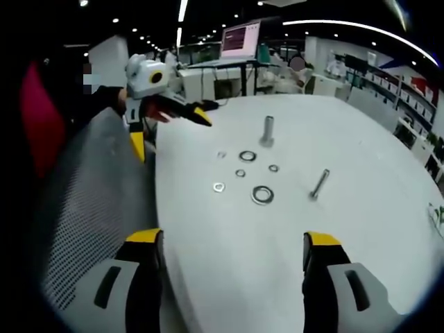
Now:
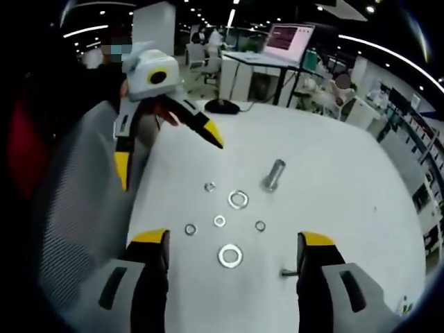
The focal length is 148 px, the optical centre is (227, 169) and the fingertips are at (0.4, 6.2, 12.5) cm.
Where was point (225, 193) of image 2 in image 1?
[235, 155]
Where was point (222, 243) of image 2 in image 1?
[250, 187]
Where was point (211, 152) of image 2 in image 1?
[209, 134]
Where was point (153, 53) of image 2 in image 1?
[148, 61]
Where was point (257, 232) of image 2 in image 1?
[273, 172]
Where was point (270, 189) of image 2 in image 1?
[269, 142]
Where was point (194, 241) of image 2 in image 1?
[225, 193]
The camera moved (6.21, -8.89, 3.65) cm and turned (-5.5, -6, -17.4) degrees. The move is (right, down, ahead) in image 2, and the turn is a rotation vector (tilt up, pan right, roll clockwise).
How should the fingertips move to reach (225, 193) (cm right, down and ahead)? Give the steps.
Match in image 1: (235, 155)
Lens distortion: small
With the camera's turn undone = (235, 155) rotated by (5.5, 6, 17.4) degrees = (257, 146)
Parallax in y = 146 - 193 = -47 px
Pixels from centre = 146 - 169 = -23 px
Depth = (focal length * move down - pixels from centre * move ahead) / parallax = (148 * (-8.89) - (-23) * 3.65) / (-47) = (-1315.72 - (-83.95)) / (-47) = -1231.77 / (-47) = 26.2 cm
Right of the camera = (x - centre x) * depth / focal length = (225 - 227) * 26.2 / 148 = -0.4 cm
Down from the camera = (y - centre y) * depth / focal length = (193 - 169) * 26.2 / 148 = 4.2 cm
Offset = (right, down, depth) - fingertips = (-0.4, 4.2, 26.2) - (0.4, 6.2, 12.5) = (-0.8, -2.0, 13.7) cm
Between the fingers? no
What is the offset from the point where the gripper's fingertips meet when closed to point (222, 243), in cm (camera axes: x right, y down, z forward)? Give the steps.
Match in image 1: (250, 187)
Lens distortion: too large to triangulate
Estimated depth ~ 19.9 cm
Right of the camera ~ -0.8 cm
Down from the camera ~ 11.0 cm
Offset = (right, down, depth) - fingertips = (-0.8, 11.0, 19.9) - (0.4, 6.2, 12.5) = (-1.2, 4.8, 7.4) cm
Between the fingers? no
